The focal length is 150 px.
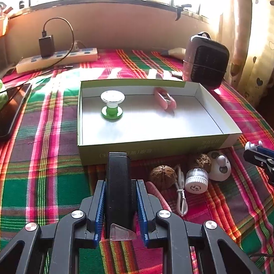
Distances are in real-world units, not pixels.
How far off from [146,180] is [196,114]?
16.8cm

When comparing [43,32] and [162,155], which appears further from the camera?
[43,32]

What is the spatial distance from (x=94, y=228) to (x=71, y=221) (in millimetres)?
13

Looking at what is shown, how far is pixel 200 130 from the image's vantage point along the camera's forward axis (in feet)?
0.790

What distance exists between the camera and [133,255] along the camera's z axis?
110mm

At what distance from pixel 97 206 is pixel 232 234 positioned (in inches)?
6.49

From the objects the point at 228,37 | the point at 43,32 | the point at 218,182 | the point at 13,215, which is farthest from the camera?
the point at 228,37

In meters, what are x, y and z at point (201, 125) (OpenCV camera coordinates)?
(0.113, -0.021, 0.252)

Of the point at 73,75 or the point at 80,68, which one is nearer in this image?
the point at 73,75

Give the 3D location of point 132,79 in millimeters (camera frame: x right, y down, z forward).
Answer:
(-6, -101, 256)

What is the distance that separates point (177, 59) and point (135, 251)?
58.8cm

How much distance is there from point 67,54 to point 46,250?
0.440 meters

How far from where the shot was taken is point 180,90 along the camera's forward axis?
296 mm

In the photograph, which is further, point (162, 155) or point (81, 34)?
point (81, 34)

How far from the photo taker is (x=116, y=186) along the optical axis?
3.90 inches

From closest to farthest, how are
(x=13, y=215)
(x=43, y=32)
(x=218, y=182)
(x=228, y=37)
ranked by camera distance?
(x=13, y=215) < (x=218, y=182) < (x=43, y=32) < (x=228, y=37)

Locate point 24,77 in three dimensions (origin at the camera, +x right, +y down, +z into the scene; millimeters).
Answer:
(-294, -167, 310)

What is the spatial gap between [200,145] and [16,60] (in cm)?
66.6

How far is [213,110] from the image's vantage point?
0.267 meters

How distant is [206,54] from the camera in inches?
11.52

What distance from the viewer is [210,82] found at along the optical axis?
341mm

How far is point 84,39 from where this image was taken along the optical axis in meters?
0.466

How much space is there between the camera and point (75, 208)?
133 millimetres
